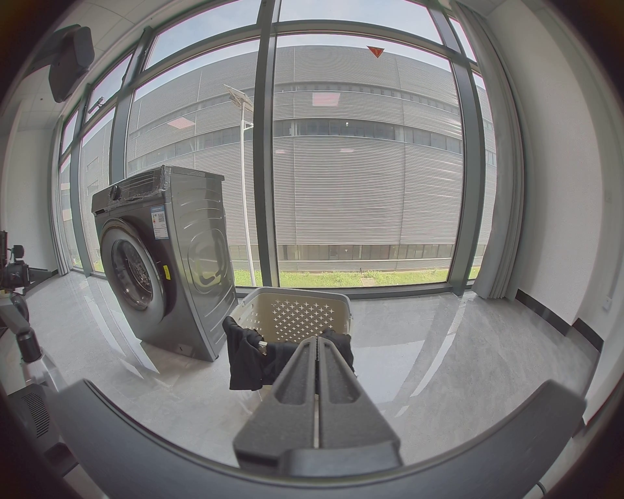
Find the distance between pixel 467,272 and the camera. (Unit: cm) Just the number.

101.7

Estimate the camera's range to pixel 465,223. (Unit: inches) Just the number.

39.9

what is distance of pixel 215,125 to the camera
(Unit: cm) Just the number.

88.6

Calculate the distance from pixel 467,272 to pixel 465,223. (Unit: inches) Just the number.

15.1

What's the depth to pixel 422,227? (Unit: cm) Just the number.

109.6

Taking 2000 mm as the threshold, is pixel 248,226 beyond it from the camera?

No

